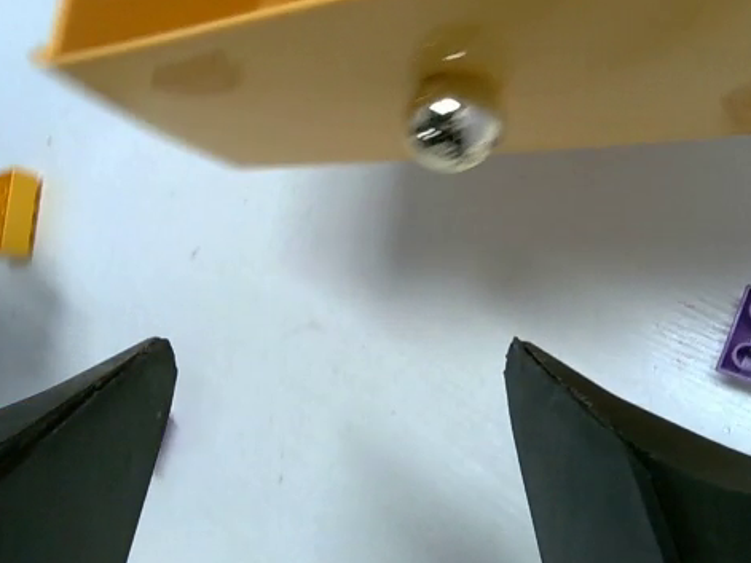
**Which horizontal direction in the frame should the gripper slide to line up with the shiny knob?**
right

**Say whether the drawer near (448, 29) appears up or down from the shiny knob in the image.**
up

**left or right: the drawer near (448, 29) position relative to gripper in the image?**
right

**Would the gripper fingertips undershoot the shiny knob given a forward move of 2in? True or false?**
false

